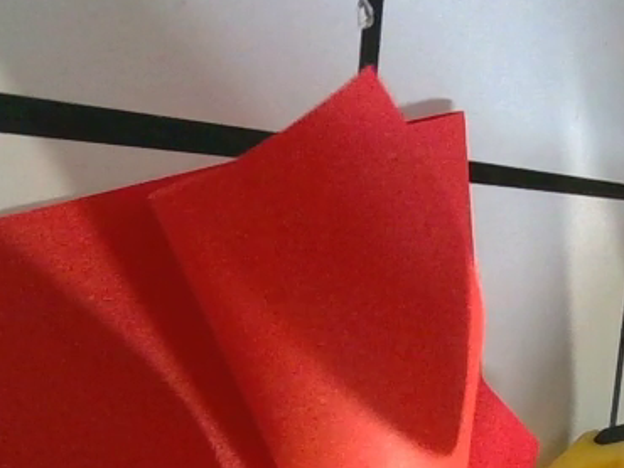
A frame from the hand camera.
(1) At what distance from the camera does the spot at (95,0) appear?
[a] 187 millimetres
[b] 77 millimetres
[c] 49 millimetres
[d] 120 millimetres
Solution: [b]
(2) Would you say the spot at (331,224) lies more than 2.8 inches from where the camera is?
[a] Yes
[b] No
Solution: [a]
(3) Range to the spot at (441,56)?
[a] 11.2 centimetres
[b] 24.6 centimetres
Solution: [a]
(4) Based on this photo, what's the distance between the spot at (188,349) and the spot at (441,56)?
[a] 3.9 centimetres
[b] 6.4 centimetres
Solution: [b]
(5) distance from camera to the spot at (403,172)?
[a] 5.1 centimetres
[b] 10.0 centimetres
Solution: [b]
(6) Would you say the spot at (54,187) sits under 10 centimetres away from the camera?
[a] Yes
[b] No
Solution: [a]
